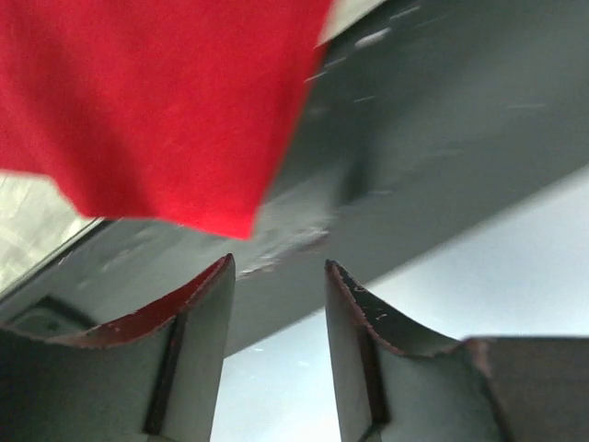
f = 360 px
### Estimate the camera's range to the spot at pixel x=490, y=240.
Approx. 0.197 m

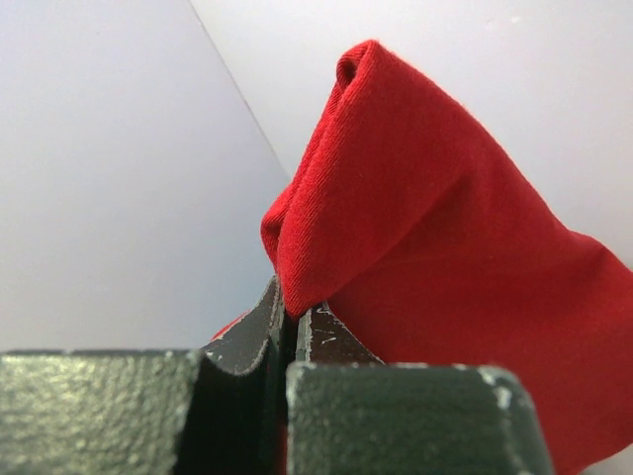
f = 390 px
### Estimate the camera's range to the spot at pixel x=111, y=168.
Approx. 0.339 m

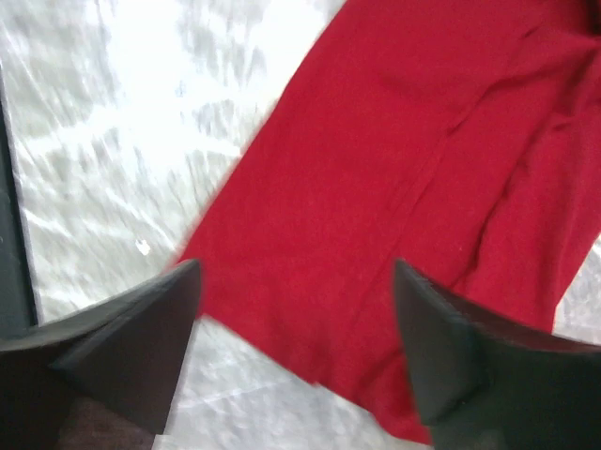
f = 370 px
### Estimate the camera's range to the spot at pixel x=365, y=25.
Approx. 0.262 m

